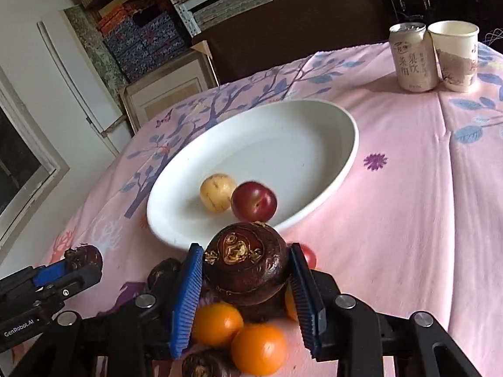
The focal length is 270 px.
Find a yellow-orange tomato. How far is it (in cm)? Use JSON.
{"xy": [258, 349], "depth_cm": 14.2}
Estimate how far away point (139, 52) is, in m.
1.381
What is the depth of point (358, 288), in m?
0.170
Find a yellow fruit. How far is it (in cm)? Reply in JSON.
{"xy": [216, 189], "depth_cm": 27.6}
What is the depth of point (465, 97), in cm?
24.7
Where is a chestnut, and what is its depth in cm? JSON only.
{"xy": [209, 373], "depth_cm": 14.7}
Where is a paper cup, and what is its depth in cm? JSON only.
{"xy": [454, 39], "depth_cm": 21.3}
